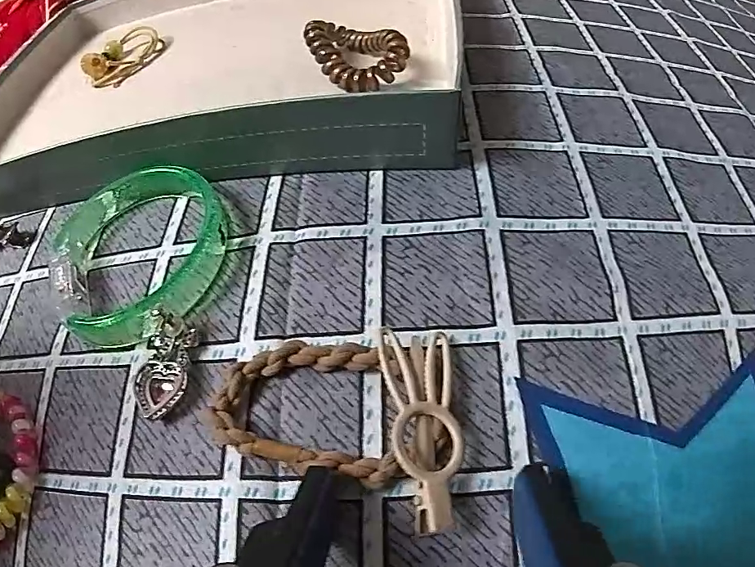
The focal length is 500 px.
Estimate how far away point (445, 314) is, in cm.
15.1
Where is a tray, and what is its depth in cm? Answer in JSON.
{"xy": [247, 27], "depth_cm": 24.0}
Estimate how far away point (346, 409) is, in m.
0.14
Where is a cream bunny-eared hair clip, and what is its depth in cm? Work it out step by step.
Location: (424, 403)
Opposite edges: (390, 433), (458, 423)
Span in the image = √((458 − 390)² + (433 − 423)²) = 69 px
Actual span ≈ 1.8 cm
Distance = focal length × actual span ÷ span in the image = 500 × 1.8 ÷ 69 = 13.0 cm
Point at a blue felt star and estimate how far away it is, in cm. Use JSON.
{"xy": [691, 503], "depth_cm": 12.3}
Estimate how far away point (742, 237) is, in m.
0.17
